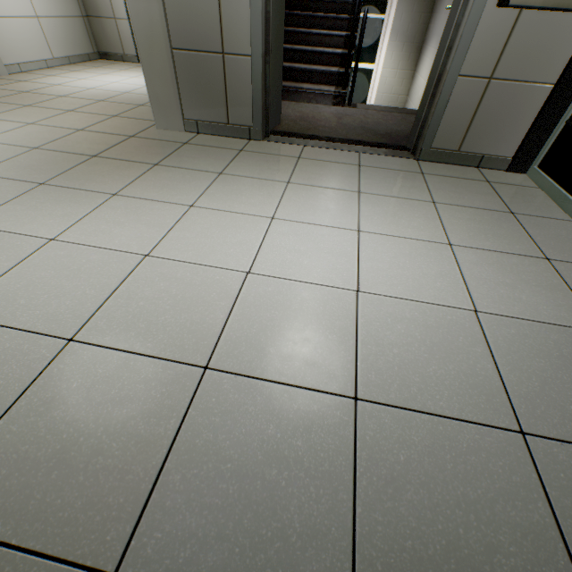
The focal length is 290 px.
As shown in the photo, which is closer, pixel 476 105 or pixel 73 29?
pixel 476 105

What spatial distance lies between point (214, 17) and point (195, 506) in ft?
9.55

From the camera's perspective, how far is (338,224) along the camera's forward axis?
1.66m

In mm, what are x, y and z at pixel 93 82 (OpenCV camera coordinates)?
(-2717, -2869, 4035)

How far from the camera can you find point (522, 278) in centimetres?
140

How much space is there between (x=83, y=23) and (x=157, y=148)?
5138mm

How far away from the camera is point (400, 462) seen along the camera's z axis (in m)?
0.79

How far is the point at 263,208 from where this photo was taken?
1749 millimetres

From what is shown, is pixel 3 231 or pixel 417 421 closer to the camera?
pixel 417 421

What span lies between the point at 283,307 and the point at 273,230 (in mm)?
571

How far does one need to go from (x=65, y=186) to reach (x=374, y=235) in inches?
76.4

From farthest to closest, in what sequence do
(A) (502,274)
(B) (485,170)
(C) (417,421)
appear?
(B) (485,170) > (A) (502,274) > (C) (417,421)

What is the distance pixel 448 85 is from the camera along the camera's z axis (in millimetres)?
2115

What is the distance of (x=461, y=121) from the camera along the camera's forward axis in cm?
226

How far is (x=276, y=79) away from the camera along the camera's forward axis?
2.68 meters

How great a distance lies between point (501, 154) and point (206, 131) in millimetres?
2569

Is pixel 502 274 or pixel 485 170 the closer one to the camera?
pixel 502 274

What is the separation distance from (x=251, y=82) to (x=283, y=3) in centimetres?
77

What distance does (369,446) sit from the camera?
813 mm

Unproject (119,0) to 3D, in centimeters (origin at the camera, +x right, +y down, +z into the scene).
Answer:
(-285, -488, 489)

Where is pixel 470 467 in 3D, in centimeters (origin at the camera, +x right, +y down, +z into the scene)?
(51, 50, 79)

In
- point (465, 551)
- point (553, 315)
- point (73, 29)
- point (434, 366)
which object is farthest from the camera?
point (73, 29)

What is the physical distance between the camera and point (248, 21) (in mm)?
2098
